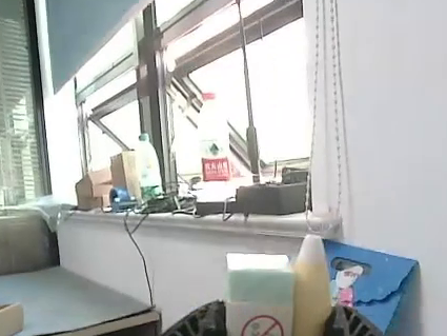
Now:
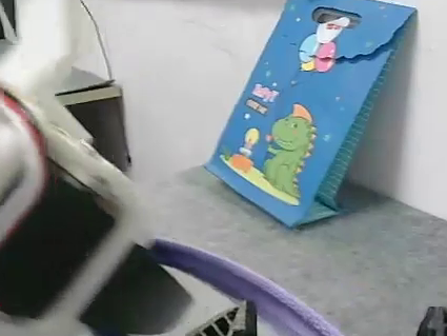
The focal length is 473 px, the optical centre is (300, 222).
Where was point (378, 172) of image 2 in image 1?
out of view
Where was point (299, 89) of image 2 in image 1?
hidden
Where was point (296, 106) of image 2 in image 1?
out of view
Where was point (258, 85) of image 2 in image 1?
hidden
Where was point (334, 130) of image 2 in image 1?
out of view
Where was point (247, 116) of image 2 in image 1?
out of view
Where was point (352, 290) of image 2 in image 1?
out of view
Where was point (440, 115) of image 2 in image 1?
out of view
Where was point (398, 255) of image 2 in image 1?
out of view
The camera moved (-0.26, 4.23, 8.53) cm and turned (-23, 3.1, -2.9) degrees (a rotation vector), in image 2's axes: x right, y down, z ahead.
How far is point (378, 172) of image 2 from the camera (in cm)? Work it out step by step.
Same point in image 1: out of view, so can't triangulate
Estimated depth ≈ 61.2 cm
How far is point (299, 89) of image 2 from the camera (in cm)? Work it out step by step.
Same point in image 1: hidden, so can't triangulate
Estimated depth ≈ 59.5 cm
